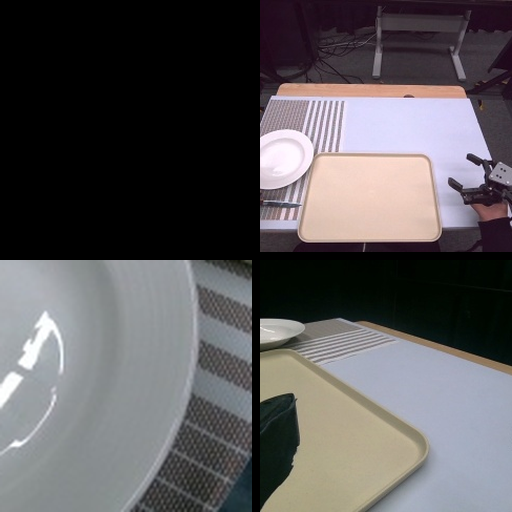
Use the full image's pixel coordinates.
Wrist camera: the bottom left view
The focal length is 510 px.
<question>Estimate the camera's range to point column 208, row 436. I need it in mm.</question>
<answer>approximately 203 millimetres</answer>
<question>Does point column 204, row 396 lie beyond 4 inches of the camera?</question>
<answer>yes</answer>
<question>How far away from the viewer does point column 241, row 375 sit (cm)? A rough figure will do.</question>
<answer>approximately 21 centimetres</answer>
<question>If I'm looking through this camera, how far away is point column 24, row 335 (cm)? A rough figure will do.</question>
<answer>approximately 22 centimetres</answer>
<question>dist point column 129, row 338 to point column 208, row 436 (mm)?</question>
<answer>approximately 50 millimetres</answer>
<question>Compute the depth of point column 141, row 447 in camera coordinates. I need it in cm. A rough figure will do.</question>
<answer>approximately 17 centimetres</answer>
